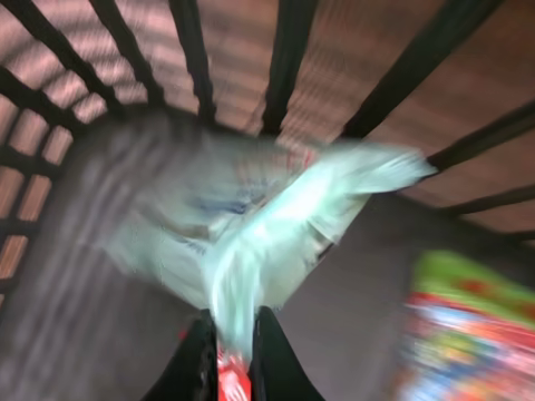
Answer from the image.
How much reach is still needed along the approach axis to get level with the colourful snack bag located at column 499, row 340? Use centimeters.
about 5.9 centimeters
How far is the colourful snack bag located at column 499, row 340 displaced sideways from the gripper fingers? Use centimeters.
right 13.1 centimeters
